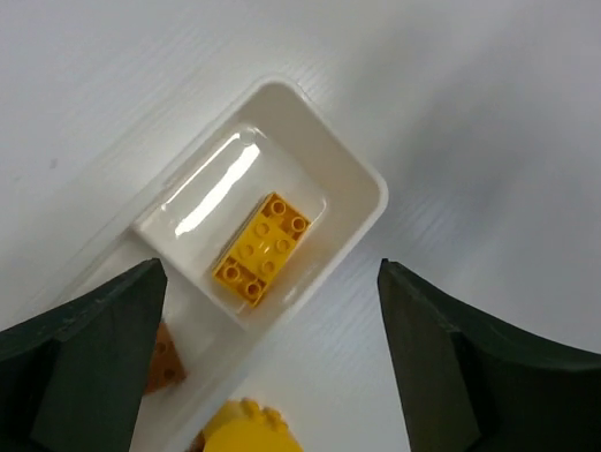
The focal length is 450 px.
camera to the surface at <484, 91> distance pls
(in cm) Leave out the unit. 34
Estimate depth: the surface at <127, 340>. (in cm) Leave out the unit. 11
Give me the range from the camera to the surface at <380, 367>. (in cm) Leave out the unit. 32
The surface at <85, 172> is how far from the camera, in cm? Leave out the unit. 25
How far away from the viewer does the surface at <154, 60> sit, in cm? Leave out the unit. 26
Camera distance of the surface at <175, 73>, in cm? Leave out the unit. 27
